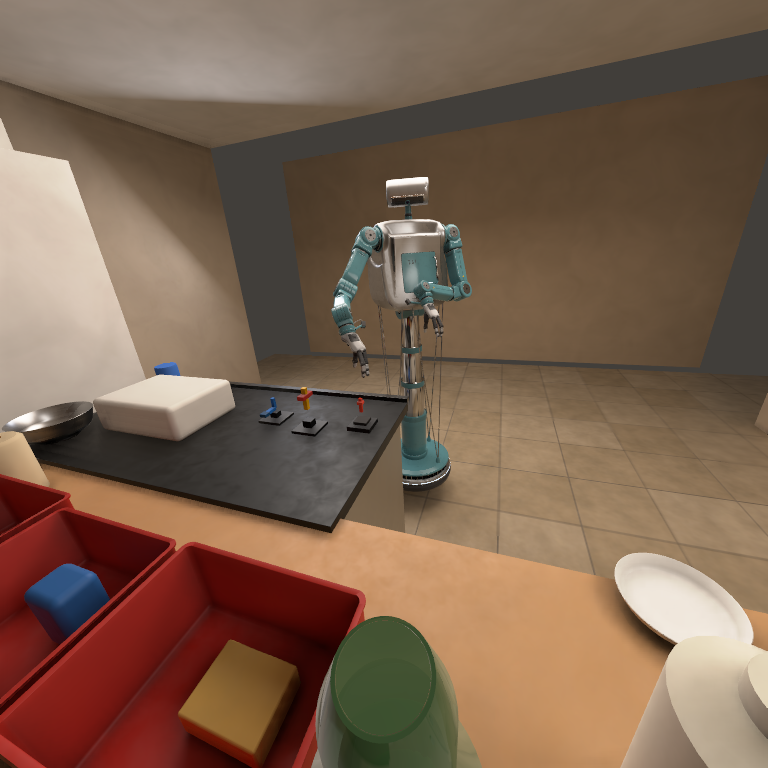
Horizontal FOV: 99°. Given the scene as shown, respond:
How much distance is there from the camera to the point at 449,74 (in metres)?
2.228

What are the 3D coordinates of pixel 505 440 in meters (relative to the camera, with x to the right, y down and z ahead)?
(1.018, 0.473, 2.730)

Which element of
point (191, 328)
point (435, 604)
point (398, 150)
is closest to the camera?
point (435, 604)

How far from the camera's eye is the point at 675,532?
1.787 metres

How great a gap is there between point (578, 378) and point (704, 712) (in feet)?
13.770

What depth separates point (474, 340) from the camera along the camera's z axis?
4692 mm

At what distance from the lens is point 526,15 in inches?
66.97

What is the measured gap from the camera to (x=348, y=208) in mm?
4578

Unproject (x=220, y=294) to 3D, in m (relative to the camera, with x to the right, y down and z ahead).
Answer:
(-1.803, -0.987, 3.594)

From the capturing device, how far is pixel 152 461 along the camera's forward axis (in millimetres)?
1087

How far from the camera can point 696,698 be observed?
234 mm

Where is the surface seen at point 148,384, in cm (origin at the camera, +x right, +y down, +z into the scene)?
(-100.2, 0.2, 138.7)

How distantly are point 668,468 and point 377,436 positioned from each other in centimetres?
234.4

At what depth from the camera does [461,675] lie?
50.8cm

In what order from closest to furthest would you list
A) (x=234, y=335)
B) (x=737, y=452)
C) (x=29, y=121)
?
(x=29, y=121)
(x=737, y=452)
(x=234, y=335)

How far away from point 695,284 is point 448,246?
3730 mm

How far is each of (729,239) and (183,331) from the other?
571.1cm

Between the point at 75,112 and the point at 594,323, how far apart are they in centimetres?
530.3

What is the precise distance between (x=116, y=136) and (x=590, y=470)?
4.382 meters

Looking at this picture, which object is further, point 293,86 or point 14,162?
point 293,86

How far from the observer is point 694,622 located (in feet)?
1.807

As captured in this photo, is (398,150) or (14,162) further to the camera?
(398,150)

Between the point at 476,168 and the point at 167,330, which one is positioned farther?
the point at 476,168
